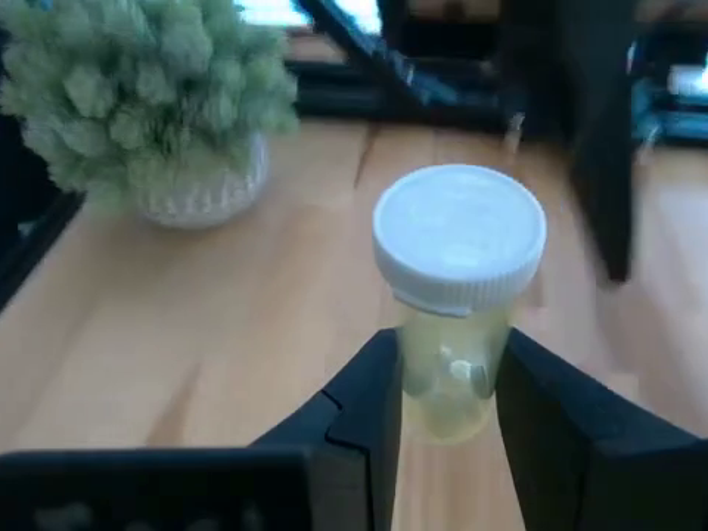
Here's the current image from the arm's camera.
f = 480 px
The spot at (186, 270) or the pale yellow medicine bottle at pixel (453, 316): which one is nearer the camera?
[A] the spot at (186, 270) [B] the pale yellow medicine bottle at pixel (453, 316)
B
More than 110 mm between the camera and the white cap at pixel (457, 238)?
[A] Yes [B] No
B
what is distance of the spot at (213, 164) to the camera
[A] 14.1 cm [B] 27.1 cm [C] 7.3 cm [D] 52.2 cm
B
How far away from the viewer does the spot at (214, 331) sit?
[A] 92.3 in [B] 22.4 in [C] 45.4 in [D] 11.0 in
D
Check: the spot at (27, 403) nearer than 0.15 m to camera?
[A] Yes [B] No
B
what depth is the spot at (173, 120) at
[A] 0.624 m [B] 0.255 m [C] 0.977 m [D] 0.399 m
B
